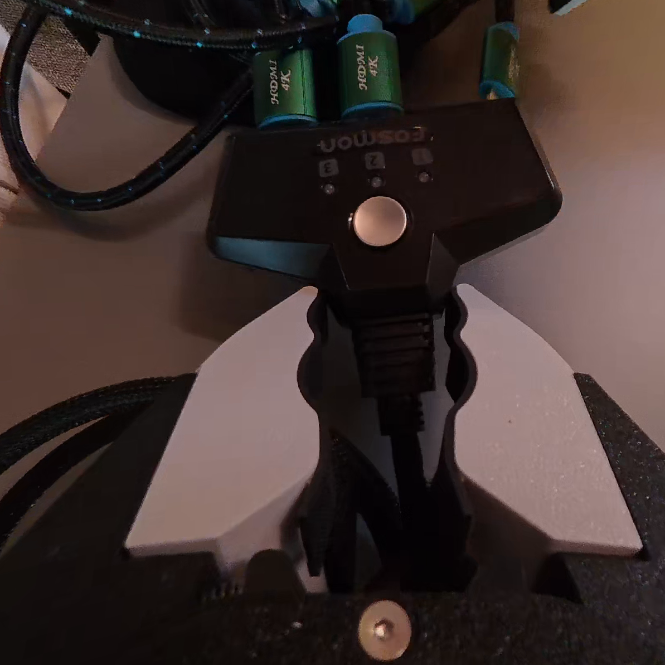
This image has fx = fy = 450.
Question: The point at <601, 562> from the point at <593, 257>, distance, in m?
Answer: Straight line: 0.130m.

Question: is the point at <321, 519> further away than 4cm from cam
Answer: yep

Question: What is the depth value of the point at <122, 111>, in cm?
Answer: Looks like 20.2cm.

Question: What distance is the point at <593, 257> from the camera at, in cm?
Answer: Roughly 15.5cm.

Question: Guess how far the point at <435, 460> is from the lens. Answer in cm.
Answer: The camera is 14.6cm from the point at <435, 460>.

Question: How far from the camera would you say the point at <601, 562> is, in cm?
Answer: 5.7cm.

